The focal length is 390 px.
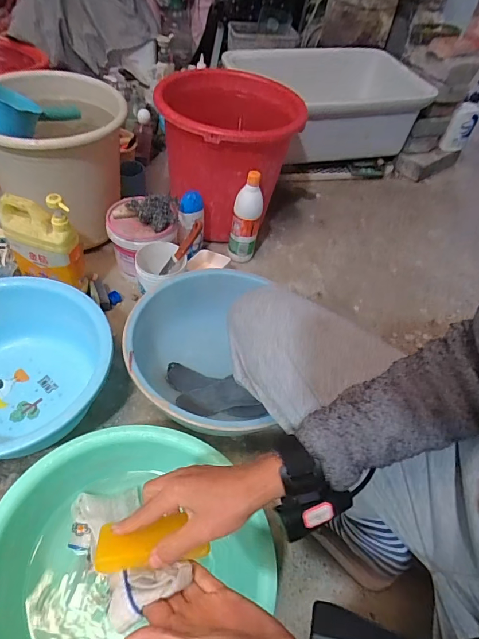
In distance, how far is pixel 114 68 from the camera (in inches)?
54.16

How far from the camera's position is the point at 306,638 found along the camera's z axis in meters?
0.521

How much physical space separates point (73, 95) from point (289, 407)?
91.5 centimetres

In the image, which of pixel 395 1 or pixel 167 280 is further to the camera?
pixel 395 1

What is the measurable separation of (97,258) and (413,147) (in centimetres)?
111.2

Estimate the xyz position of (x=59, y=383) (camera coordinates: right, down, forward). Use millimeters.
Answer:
(-352, 128, 725)

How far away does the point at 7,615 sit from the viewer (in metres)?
0.405

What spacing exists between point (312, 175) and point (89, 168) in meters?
0.749

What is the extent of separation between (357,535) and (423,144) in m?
1.341

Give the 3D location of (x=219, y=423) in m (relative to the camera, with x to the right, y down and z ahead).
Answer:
(-0.032, 0.162, 0.580)

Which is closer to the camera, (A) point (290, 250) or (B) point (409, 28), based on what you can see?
(A) point (290, 250)

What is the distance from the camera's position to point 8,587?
1.399ft

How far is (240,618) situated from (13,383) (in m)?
0.625

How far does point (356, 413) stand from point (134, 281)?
0.718 metres

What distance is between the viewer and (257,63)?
4.679 feet

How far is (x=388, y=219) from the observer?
1.288m

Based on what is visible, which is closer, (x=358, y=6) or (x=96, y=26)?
(x=96, y=26)

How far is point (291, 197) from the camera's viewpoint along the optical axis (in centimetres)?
131.0

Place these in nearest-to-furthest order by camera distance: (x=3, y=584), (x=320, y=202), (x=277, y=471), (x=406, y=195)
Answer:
(x=277, y=471)
(x=3, y=584)
(x=320, y=202)
(x=406, y=195)

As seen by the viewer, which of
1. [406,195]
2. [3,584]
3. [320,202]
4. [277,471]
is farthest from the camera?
[406,195]

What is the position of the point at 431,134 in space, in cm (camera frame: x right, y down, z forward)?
(62.4, -59.0, 144.7)

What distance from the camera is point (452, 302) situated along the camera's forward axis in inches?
40.53

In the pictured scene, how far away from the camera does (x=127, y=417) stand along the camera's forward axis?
702mm
